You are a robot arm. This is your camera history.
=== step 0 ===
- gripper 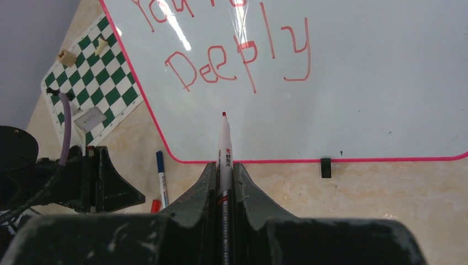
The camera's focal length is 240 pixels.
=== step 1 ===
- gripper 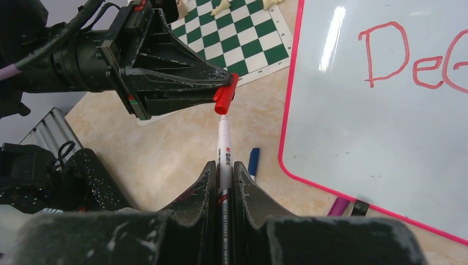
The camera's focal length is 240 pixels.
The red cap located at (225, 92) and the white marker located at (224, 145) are 6.0 centimeters apart.
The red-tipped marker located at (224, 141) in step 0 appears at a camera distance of 15.3 centimeters.
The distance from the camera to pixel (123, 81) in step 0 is 55.0 centimeters.
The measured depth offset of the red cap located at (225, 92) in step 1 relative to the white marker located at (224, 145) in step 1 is 4.5 centimeters.
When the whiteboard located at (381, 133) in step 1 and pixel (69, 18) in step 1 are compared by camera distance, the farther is pixel (69, 18) in step 1.
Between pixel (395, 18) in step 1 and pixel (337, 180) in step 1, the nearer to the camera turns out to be pixel (395, 18) in step 1.
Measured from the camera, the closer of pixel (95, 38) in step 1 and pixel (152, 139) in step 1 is pixel (95, 38) in step 1.
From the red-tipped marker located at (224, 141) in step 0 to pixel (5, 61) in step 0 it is 78.3 centimeters.
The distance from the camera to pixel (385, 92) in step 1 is 21.3 centimeters.
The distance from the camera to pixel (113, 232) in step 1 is 3.1 centimeters.
